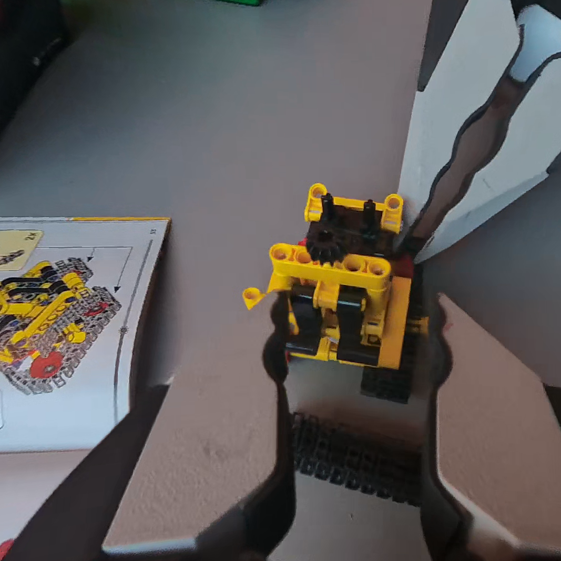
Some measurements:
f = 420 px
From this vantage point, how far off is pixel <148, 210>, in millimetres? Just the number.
249
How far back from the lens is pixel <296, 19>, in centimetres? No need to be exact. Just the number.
33
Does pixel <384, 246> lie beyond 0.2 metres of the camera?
No
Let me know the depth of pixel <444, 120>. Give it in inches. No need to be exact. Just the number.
7
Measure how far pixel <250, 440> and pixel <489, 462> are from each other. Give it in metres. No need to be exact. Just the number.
0.04
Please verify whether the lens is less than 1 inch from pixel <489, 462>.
No
